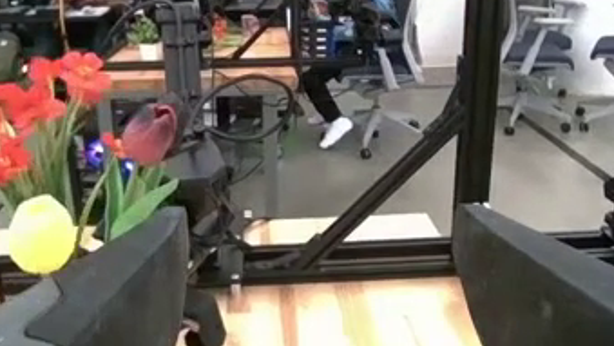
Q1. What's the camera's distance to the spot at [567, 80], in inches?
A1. Around 163 in.

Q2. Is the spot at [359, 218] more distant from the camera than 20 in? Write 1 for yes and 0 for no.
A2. 1

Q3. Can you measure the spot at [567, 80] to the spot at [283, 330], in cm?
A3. That's roughly 399 cm.

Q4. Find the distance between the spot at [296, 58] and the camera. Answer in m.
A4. Approximately 2.09 m.

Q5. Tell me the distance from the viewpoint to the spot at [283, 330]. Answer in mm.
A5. Approximately 705 mm.

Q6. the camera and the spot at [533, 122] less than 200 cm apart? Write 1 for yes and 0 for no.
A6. 0

